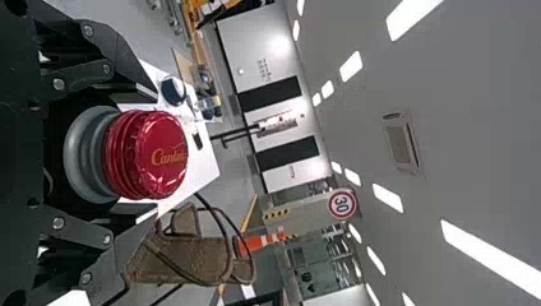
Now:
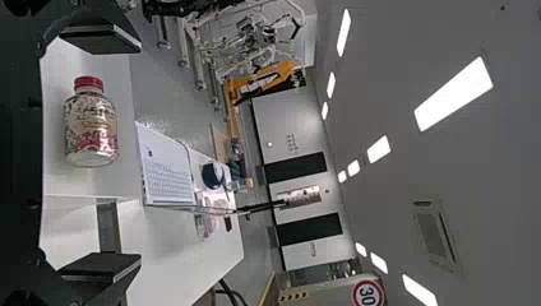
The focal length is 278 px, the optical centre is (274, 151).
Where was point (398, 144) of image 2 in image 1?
[370, 58]
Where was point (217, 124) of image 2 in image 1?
[180, 49]
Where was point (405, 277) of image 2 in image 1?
[374, 186]
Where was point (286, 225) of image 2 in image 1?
[264, 151]
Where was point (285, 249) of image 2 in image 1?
[265, 174]
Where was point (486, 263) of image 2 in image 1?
[445, 163]
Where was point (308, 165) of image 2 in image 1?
[282, 90]
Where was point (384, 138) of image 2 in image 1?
[357, 53]
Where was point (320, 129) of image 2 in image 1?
[292, 51]
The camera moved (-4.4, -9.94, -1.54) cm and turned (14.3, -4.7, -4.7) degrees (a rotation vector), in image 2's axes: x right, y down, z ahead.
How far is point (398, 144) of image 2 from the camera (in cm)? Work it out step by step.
In image 1: (370, 58)
Lens distortion: small
With the camera's turn undone = (370, 58) rotated by (-14.3, 4.7, 4.7) degrees = (396, 138)
Disparity in y = 138 - 144 = -6 px, too small to triangulate
Estimated depth ≈ 410.1 cm
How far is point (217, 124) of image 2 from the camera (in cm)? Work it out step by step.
In image 1: (180, 49)
Lens distortion: small
With the camera's turn undone = (180, 49) rotated by (-14.3, 4.7, 4.7) degrees = (215, 118)
Disparity in y = 118 - 124 = -6 px, too small to triangulate
Estimated depth ≈ 480.7 cm
